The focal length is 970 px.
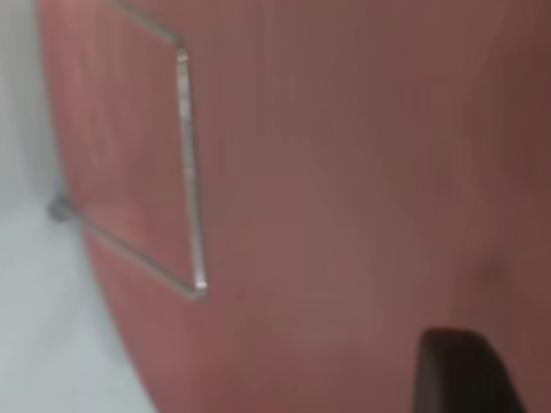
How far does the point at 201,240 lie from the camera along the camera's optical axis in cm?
26.4

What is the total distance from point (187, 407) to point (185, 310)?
0.03m

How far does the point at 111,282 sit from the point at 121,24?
0.268 feet

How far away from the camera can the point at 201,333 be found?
26.9 centimetres

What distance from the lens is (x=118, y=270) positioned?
11.61 inches

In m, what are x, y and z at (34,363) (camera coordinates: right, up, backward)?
(-0.079, -0.052, -0.320)

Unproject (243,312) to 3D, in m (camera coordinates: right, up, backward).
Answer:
(-0.008, -0.028, -0.255)

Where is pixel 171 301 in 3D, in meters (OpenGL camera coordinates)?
(-0.030, -0.027, -0.278)

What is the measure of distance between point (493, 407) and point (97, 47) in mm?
192

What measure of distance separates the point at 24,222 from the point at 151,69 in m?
0.07

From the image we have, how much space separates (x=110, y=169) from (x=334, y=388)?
96 mm

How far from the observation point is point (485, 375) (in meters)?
0.11

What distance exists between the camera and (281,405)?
9.75 inches

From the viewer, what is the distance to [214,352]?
0.872 feet

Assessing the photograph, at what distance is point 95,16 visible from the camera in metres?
0.27

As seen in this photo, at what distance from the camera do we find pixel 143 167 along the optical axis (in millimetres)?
276

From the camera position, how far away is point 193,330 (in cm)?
27.1

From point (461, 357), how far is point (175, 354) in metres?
0.17
